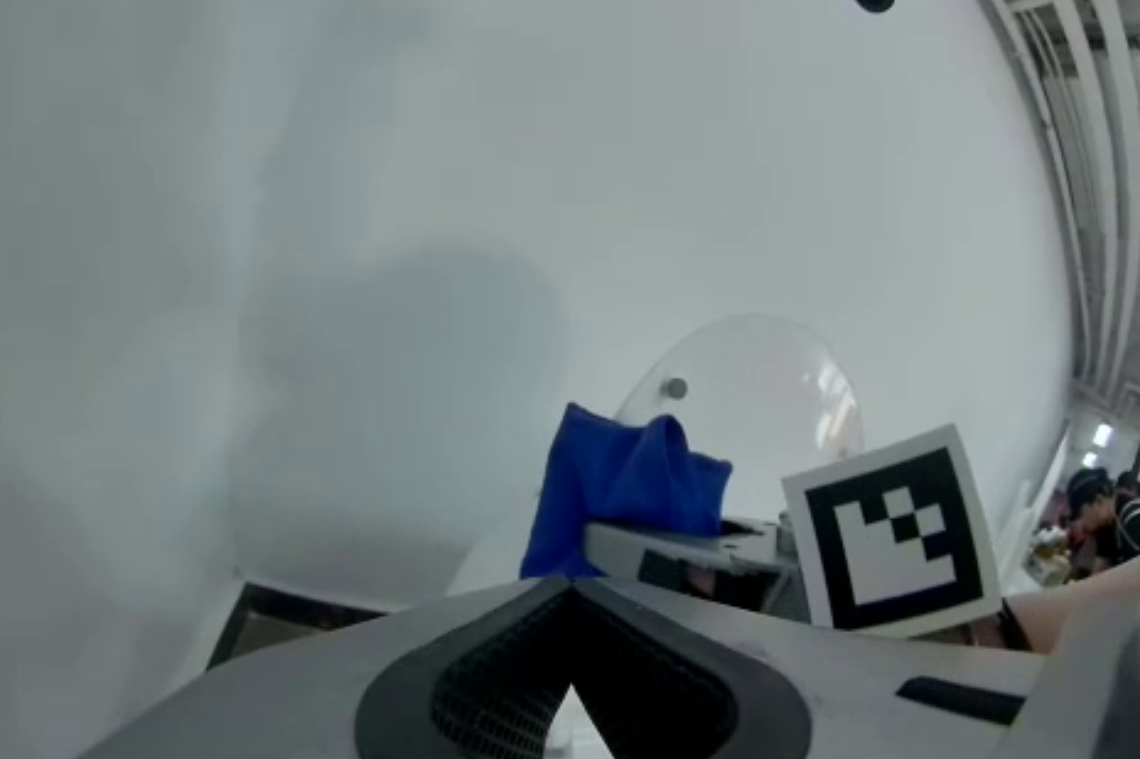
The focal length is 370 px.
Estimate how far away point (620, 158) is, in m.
0.475
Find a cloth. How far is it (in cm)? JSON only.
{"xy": [622, 487], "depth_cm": 19.8}
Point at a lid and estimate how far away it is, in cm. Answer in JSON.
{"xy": [750, 377], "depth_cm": 28.8}
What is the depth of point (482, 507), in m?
0.597
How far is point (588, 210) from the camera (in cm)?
49.0
